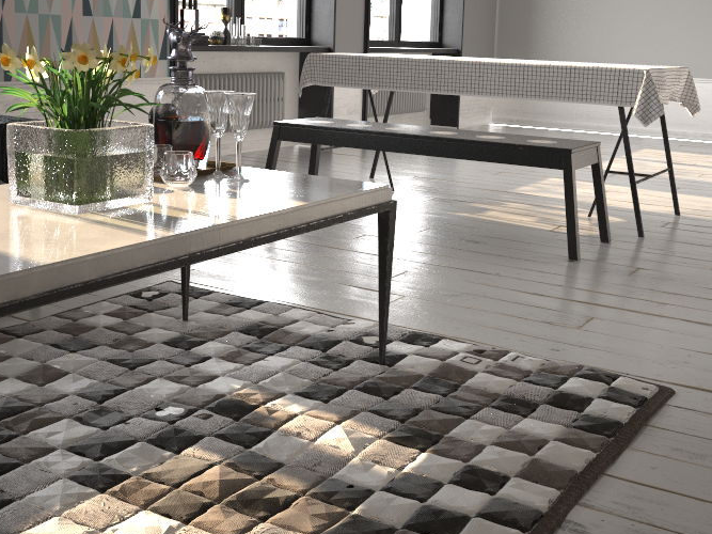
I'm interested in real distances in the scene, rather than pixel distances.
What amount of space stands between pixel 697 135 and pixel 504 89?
5154mm

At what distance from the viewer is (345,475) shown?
6.35 ft

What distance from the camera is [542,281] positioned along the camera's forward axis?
3548 millimetres

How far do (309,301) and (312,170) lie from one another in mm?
1927

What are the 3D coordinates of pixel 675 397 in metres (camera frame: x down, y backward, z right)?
(0.33, -2.44, 0.82)

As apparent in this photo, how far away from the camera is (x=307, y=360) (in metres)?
2.58

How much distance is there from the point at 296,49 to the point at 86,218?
525 centimetres

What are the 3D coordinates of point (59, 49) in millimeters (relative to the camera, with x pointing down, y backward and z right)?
(-1184, -5104, -1619)

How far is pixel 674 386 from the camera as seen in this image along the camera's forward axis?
2524mm

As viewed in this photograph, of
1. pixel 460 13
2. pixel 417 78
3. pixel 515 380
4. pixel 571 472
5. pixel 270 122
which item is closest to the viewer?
pixel 571 472

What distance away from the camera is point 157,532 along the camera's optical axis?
1714 millimetres

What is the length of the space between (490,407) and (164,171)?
3.17 ft

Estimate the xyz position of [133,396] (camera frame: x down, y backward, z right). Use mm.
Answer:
(307, -2311, -530)

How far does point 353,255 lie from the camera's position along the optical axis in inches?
153

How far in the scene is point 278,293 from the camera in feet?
10.8

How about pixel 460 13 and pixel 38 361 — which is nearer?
pixel 38 361

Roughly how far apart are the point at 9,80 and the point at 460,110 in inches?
213

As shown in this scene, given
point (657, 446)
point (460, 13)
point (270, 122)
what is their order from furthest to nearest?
1. point (460, 13)
2. point (270, 122)
3. point (657, 446)

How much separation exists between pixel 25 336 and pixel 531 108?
790 cm

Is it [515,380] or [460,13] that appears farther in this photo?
[460,13]

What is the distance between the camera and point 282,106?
23.7 ft

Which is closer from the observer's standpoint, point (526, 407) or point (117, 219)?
point (117, 219)

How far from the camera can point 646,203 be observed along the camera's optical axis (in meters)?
5.33
